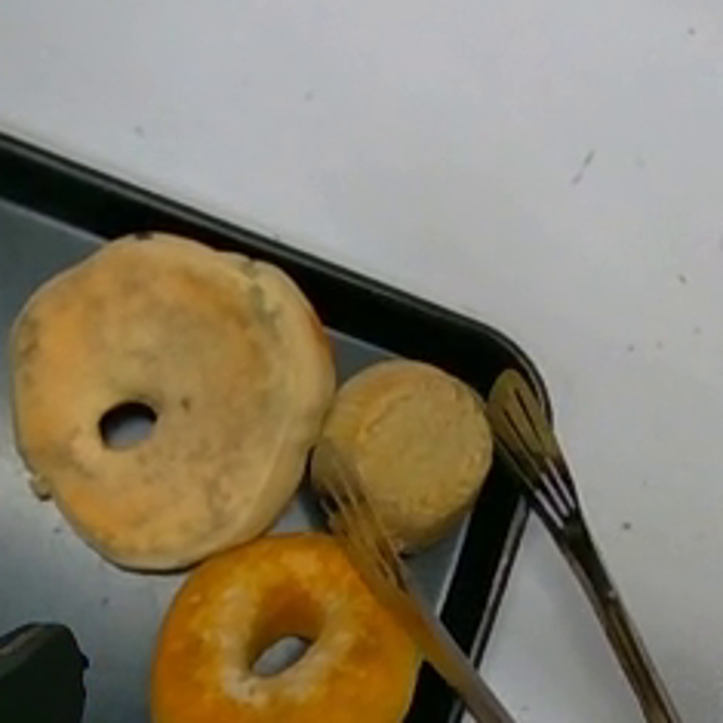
Query: If this photo were cut into a left photo and a right photo, which one, right or left, would the pale bagel mostly be missing from?
Result: right
Query: Say someone nudges the pale bagel straight away from the middle of the picture. Would it slide right or left?
Result: left
